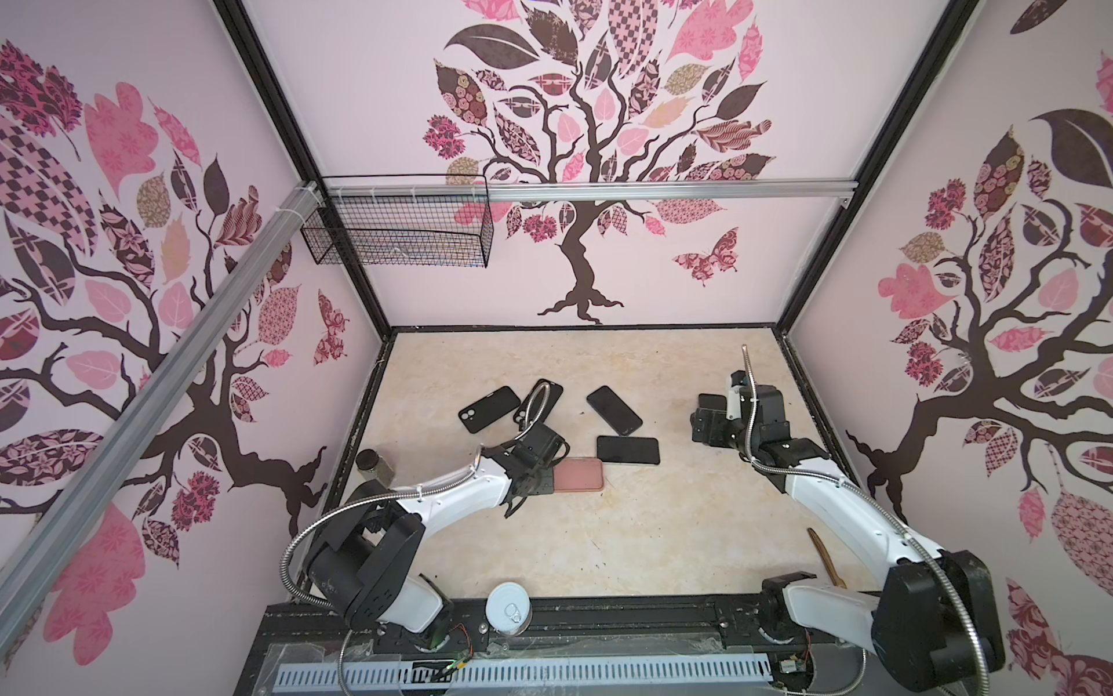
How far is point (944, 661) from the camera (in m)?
0.407
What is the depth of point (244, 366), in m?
0.734
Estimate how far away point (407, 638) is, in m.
0.688
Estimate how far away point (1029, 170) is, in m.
0.617
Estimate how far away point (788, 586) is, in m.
0.650
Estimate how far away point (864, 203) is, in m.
0.953
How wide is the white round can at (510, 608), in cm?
7.8
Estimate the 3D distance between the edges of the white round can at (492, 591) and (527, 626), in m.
0.082
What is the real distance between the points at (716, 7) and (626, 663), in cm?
112.6
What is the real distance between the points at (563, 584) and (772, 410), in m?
0.499
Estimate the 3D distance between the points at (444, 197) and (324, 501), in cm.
73.6
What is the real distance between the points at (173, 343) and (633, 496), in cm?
83.3
